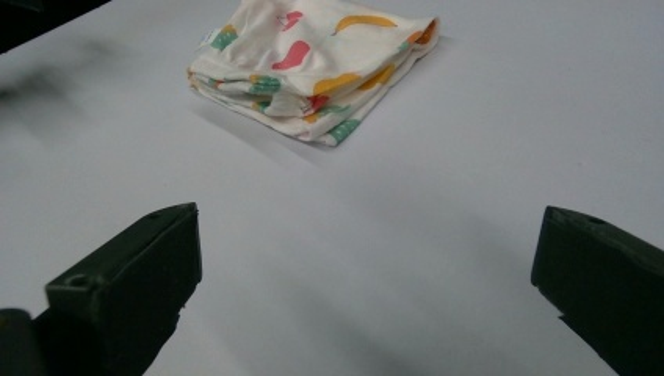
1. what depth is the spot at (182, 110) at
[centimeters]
25.6
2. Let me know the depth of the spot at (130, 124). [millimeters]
261
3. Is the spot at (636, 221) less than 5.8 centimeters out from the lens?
no
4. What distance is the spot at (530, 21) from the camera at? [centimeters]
23.6
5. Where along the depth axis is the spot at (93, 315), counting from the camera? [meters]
0.054
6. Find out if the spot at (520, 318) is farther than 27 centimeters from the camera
no
